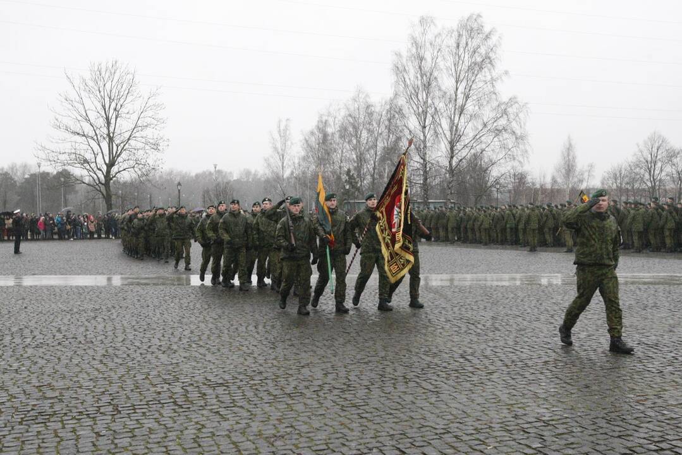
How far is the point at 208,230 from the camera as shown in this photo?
639 inches

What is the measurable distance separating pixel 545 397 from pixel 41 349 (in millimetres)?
5987

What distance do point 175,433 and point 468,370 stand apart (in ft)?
10.7

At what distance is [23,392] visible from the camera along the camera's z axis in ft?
21.5

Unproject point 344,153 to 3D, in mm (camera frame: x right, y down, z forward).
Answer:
(300, -7043, 66062)

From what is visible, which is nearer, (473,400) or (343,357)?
(473,400)

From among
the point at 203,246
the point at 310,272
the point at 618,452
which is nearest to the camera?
the point at 618,452

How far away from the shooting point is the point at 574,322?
8555mm

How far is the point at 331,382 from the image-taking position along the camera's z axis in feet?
22.5

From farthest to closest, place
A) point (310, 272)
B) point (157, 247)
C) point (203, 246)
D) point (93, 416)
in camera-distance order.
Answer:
point (157, 247) → point (203, 246) → point (310, 272) → point (93, 416)

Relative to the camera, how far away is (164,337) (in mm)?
9320

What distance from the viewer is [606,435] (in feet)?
17.2

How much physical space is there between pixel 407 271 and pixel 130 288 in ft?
22.0

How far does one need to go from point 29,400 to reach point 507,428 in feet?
13.8

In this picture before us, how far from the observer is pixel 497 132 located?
145 feet

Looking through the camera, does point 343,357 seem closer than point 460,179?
Yes

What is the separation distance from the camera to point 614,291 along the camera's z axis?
8.29 metres

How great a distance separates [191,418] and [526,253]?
22.4 metres

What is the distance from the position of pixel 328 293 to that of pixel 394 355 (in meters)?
6.27

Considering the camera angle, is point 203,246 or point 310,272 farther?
point 203,246

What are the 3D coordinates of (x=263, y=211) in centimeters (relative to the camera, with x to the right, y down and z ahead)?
(-166, -34, 1491)

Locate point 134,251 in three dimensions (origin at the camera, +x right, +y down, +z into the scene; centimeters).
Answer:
(-815, 94, 2748)

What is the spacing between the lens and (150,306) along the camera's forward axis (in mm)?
12281
